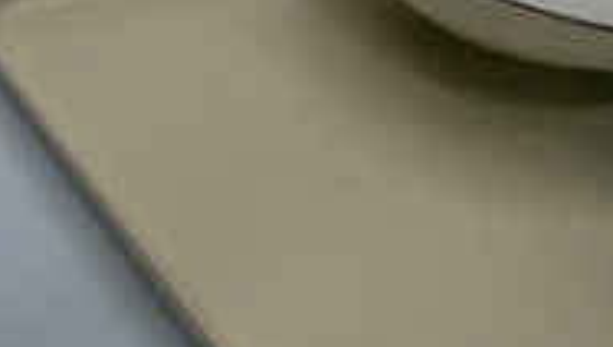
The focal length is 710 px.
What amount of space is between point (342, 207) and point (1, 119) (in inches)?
4.38

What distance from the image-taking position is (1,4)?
26.5 centimetres

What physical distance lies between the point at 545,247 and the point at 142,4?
17.9 centimetres

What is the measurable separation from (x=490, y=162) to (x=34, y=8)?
17.8cm

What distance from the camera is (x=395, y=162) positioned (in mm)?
249

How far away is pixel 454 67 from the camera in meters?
0.305

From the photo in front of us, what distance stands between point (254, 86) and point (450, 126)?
0.246ft

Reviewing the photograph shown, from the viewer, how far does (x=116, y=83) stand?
249mm

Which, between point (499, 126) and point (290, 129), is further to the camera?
point (499, 126)

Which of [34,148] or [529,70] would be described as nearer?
[34,148]

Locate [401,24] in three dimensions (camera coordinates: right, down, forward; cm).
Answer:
(4.1, -6.4, 32.3)

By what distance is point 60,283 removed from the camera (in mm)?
181

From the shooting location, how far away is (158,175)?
21.9 cm

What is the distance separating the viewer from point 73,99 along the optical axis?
237 mm

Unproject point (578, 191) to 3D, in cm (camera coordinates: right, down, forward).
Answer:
(9.7, 0.7, 26.0)

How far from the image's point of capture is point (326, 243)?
0.212 metres

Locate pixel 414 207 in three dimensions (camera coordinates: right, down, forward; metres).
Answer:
(0.035, 0.012, 0.234)

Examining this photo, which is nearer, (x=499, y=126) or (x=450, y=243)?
(x=450, y=243)

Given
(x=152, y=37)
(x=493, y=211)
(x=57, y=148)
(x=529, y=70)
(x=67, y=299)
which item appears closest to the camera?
(x=67, y=299)

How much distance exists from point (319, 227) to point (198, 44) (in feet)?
0.329

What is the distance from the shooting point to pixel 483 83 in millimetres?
301

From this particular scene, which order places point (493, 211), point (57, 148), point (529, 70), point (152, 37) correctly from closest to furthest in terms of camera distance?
point (57, 148), point (493, 211), point (152, 37), point (529, 70)

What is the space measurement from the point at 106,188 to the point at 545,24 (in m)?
0.152
